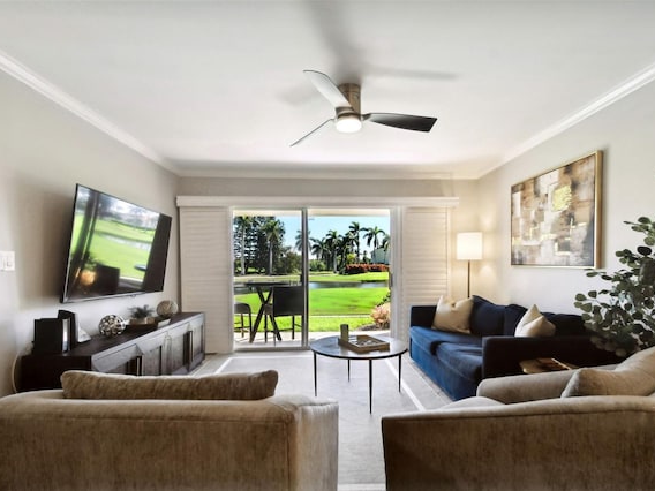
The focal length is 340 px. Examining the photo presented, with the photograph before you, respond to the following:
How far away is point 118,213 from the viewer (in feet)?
9.23

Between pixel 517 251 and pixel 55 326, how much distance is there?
4187mm

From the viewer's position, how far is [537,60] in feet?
6.88

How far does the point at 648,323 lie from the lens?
1.91 metres

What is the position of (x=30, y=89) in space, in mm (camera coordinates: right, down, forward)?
(-1970, -1035, 2223)

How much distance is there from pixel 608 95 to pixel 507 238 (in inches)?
71.5

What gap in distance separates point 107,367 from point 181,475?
5.34 feet

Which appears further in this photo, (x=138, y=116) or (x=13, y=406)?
(x=138, y=116)

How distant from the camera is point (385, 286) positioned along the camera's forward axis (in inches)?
199

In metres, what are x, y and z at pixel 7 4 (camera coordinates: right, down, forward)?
(-1.51, -1.14, 1.58)

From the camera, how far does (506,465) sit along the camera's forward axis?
3.42 feet

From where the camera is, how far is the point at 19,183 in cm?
214

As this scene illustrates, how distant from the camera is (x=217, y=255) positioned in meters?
4.61

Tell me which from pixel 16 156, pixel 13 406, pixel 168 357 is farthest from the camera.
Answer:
pixel 168 357

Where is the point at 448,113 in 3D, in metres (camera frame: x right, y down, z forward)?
(1.00, -1.10, 2.86)

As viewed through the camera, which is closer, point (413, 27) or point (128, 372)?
point (413, 27)

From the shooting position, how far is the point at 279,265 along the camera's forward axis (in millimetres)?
4807

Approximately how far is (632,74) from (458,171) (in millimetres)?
2447

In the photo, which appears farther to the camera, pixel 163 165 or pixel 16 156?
pixel 163 165

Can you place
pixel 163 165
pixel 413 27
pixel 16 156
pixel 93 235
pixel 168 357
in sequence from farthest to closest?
1. pixel 163 165
2. pixel 168 357
3. pixel 93 235
4. pixel 16 156
5. pixel 413 27

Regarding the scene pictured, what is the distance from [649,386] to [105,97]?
346 cm

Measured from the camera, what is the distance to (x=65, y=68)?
2122 millimetres

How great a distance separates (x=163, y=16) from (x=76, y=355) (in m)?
2.00
